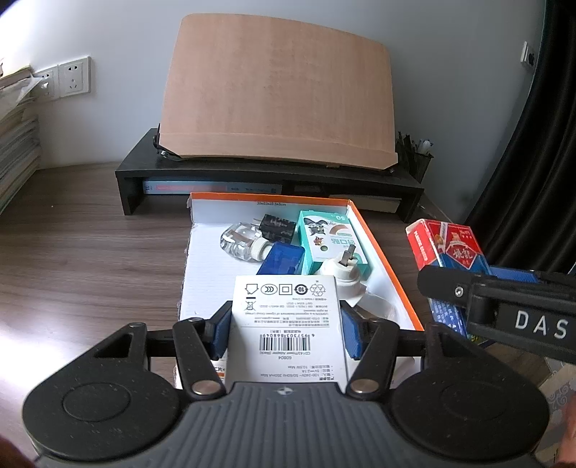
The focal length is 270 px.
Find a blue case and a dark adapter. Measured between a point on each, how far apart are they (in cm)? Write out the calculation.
Blue case: at (283, 261), depth: about 25.0 cm
Dark adapter: at (277, 227), depth: about 34.9 cm
Gap across the image: about 4.0 cm
Depth gap = 34.9 - 25.0 = 9.9 cm
Straight-line distance = sqrt(gap across the image^2 + depth gap^2) = sqrt(4.0^2 + 9.9^2) = 10.7 cm
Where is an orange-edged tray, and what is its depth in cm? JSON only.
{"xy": [391, 274], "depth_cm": 28.2}
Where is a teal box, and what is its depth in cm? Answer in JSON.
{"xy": [329, 241], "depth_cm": 32.6}
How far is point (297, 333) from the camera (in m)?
0.12
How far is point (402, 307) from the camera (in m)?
0.26
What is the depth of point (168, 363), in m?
0.21
